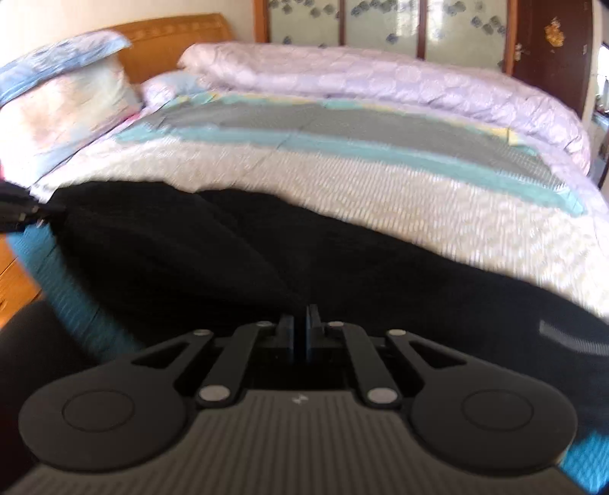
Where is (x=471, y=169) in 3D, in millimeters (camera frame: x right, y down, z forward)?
(360, -157, 493)

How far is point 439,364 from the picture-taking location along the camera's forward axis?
70mm

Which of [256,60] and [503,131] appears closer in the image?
[503,131]

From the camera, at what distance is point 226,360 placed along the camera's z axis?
0.07 meters

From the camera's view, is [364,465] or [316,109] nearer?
[364,465]

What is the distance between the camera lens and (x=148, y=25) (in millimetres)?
1003

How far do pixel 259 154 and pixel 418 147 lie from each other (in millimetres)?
346

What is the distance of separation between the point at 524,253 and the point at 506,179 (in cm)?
24.3

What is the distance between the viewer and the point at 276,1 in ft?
5.91

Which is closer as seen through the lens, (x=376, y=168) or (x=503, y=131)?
(x=376, y=168)

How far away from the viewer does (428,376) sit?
60 millimetres

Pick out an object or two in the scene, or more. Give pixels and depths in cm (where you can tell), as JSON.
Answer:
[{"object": "pants", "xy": [228, 259]}, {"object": "wooden headboard", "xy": [171, 41], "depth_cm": 113.8}]

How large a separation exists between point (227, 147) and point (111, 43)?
0.76 meters

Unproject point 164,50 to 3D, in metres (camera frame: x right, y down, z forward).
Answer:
(-0.706, -1.034, 1.122)

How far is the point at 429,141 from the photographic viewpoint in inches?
23.20

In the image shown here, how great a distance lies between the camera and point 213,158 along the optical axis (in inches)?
22.02

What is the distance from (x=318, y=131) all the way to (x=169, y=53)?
1177 millimetres

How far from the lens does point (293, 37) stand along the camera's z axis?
2005 millimetres
